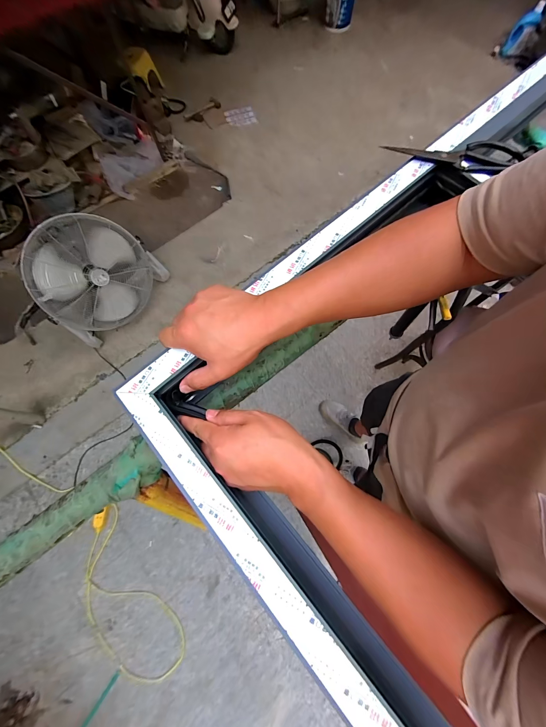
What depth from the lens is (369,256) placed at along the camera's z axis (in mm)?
305

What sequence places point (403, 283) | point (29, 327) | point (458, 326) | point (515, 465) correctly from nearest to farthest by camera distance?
point (515, 465)
point (403, 283)
point (458, 326)
point (29, 327)

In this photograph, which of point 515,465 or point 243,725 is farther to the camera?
point 243,725

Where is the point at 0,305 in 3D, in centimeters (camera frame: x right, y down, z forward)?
(-166.4, -35.6, 166.3)

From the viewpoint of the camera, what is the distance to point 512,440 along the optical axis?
0.212 metres

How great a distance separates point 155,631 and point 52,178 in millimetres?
2673

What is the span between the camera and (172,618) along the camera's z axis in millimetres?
1235

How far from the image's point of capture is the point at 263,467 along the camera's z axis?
296 millimetres

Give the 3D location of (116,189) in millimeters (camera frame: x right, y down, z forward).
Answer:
(-1205, -1341, 2093)

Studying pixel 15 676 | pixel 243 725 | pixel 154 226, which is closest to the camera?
pixel 243 725

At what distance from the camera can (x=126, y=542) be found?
1339 mm

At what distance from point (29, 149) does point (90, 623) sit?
273.6 cm

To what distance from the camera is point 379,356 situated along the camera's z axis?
156.7 cm

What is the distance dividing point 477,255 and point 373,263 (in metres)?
0.097

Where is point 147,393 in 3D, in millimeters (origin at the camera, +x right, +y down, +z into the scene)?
(-160, 38, 346)

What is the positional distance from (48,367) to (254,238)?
5.034 ft

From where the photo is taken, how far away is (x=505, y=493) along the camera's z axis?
0.208 meters

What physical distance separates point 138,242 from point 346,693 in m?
1.780

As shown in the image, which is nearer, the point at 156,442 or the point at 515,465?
the point at 515,465

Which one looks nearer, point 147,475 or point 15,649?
point 147,475

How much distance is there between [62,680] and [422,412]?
189.9 cm

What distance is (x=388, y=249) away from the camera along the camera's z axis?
30.0cm

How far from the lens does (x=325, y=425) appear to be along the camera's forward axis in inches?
58.60
